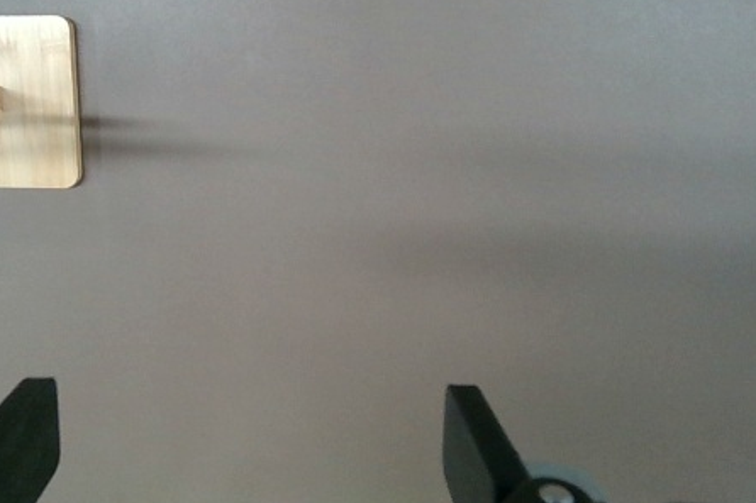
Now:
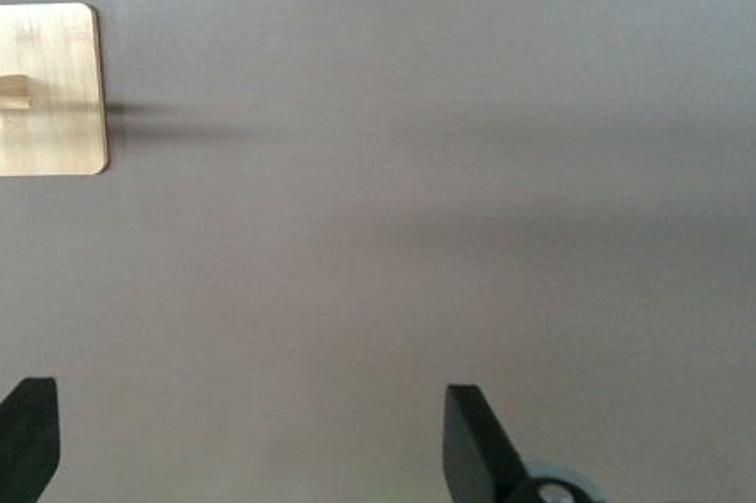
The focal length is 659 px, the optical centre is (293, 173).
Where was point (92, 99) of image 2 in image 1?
[67, 111]
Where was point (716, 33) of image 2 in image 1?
[696, 60]
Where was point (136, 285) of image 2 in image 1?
[108, 301]
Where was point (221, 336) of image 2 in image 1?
[193, 355]
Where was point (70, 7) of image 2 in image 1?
[47, 20]
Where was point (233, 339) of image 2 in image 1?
[205, 359]
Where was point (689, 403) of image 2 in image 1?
[668, 436]
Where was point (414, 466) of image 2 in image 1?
[387, 494]
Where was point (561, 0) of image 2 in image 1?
[541, 24]
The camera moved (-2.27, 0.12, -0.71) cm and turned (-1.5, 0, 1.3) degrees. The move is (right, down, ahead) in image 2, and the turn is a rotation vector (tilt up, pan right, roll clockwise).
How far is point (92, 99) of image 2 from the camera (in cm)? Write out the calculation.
In image 1: (67, 111)
Lens distortion: small
Corrected for the turn = (67, 111) rotated by (1.5, 0, -1.3) degrees = (65, 99)
Disparity in x = 65 - 92 = -27 px
Pixels from centre = 65 - 293 = -228 px
Depth = (focal length · move right - pixels from centre · move ahead) / disparity = (659 · (-2.27) - (-228) · (-0.71)) / (-27) = (-1495.93 - 161.88) / (-27) = -1657.81 / (-27) = 61.4 cm
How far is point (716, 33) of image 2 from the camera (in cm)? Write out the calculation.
In image 1: (696, 60)
Lens distortion: small
Corrected for the turn = (696, 60) rotated by (1.5, 0, -1.3) degrees = (695, 33)
Disparity in x = 695 - 716 = -21 px
Pixels from centre = 695 - 293 = 402 px
Depth = (focal length · move right - pixels from centre · move ahead) / disparity = (659 · (-2.27) - 402 · (-0.71)) / (-21) = (-1495.93 - (-285.42)) / (-21) = -1210.51 / (-21) = 57.6 cm
